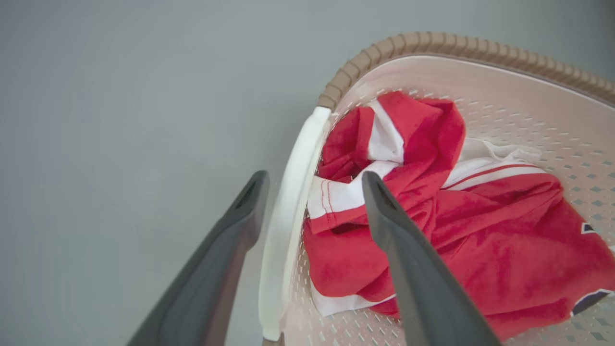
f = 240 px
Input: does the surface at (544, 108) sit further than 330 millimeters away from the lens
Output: no
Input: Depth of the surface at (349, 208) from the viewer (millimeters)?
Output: 153 millimeters
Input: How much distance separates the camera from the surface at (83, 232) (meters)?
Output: 0.214 meters
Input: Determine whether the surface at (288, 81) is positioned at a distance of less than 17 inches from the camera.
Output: yes
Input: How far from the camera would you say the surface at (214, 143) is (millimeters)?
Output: 230 millimeters
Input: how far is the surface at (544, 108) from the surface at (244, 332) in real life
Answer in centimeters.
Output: 31.3 centimeters
